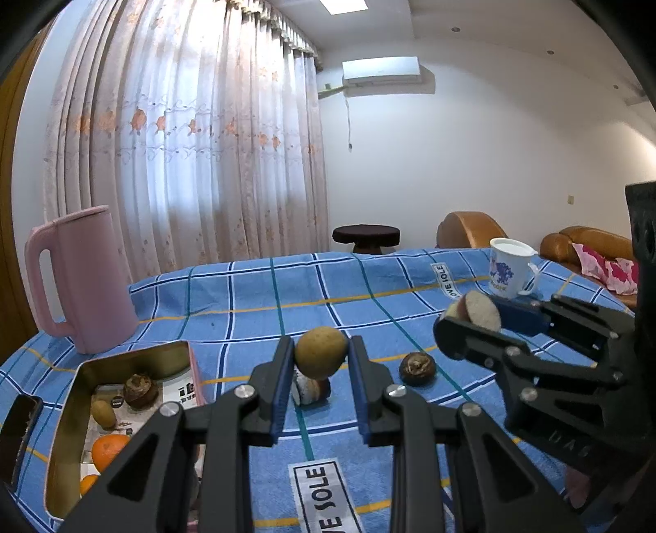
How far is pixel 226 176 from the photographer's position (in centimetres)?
128.8

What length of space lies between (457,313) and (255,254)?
61.55 inches

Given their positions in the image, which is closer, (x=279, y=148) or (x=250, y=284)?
(x=250, y=284)

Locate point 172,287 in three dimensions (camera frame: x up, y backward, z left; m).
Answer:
(-0.013, -0.398, 0.270)

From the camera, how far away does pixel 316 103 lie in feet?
6.793

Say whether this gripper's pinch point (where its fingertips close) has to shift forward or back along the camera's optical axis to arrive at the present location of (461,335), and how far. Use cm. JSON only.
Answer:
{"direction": "back", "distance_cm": 1.9}

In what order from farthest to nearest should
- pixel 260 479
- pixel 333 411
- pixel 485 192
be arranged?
pixel 485 192 > pixel 333 411 > pixel 260 479

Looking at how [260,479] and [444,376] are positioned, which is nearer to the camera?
[260,479]

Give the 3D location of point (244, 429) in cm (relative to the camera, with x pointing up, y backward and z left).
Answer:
(-4.6, -6.5, 2.3)

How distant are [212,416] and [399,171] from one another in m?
2.632

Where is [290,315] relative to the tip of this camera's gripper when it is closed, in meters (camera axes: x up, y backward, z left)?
(-0.018, -0.240, 0.045)

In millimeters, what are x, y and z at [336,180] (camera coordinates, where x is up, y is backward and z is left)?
(1048, -2485, -166)

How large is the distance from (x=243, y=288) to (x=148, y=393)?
246mm

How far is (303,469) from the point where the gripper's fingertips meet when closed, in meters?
0.104

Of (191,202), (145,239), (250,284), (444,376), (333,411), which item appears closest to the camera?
(333,411)

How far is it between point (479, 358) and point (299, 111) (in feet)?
7.836

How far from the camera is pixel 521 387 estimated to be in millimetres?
67

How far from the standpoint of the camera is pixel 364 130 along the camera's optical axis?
7.316ft

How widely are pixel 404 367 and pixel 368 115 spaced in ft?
8.753

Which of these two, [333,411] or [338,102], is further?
[338,102]

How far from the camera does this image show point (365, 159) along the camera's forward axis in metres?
2.343

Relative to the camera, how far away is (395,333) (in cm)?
31.5

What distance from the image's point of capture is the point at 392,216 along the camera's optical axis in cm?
244.9

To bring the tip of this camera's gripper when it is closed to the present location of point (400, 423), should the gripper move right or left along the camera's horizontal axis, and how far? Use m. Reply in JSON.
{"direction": "right", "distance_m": 0.025}

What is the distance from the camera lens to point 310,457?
0.506 feet

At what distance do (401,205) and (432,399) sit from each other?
8.091 ft

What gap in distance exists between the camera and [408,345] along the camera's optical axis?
28.7 centimetres
